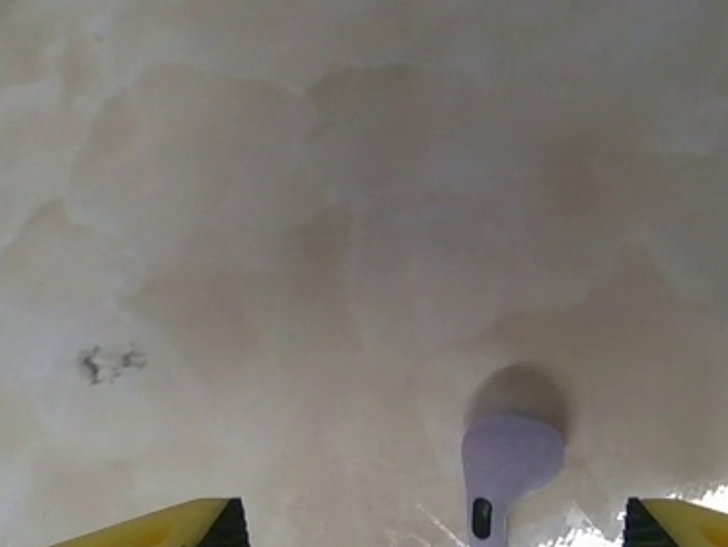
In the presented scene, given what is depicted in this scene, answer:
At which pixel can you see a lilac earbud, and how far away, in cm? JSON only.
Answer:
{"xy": [505, 479], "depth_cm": 12.0}

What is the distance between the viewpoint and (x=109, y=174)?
14.1cm

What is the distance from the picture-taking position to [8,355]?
0.152 m

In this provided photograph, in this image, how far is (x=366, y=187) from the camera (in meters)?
0.129

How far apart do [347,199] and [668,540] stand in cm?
7.5

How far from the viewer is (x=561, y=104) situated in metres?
0.119

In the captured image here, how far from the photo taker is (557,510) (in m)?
0.130

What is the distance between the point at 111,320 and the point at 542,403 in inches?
3.12

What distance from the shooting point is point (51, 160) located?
5.64 inches

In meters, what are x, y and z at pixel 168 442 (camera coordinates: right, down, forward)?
(-0.036, 0.031, 0.147)

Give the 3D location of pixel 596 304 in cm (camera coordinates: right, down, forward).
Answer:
(3.8, 0.5, 12.2)

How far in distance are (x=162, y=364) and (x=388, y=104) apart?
2.49 inches

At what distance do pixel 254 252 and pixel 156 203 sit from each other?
0.065 feet

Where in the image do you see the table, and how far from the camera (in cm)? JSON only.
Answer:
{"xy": [394, 6], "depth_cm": 12.3}

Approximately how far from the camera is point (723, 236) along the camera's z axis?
11.6cm

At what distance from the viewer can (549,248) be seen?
0.123m
